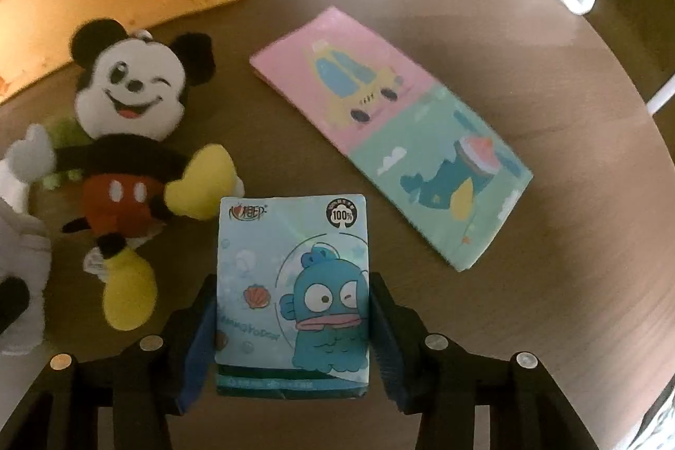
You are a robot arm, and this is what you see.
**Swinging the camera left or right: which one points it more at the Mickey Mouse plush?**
left

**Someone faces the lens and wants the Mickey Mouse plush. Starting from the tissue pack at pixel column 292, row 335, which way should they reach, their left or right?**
right

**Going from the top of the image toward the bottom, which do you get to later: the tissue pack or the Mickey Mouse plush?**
the tissue pack

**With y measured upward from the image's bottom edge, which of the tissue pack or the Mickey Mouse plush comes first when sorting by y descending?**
the Mickey Mouse plush

